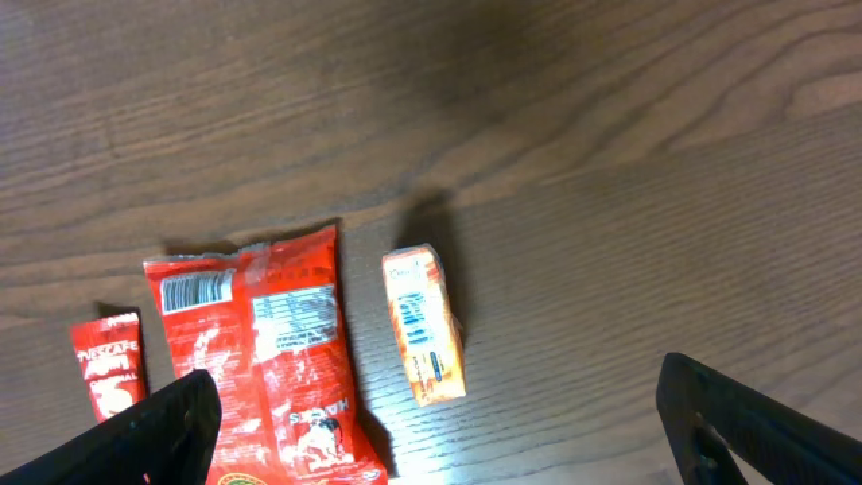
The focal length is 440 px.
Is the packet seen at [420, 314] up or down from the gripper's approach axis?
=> down
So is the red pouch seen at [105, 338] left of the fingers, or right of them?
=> left
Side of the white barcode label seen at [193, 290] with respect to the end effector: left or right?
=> left
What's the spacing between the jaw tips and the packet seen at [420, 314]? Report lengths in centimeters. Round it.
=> 11cm
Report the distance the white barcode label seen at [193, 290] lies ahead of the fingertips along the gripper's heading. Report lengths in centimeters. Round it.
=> 13cm
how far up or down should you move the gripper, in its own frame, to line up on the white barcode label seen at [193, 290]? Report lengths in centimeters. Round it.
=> down: 5cm
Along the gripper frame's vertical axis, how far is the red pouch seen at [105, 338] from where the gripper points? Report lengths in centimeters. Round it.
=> down: 9cm
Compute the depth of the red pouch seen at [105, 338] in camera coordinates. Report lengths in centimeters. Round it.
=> 26cm
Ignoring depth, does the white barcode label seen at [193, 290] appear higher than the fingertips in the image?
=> yes
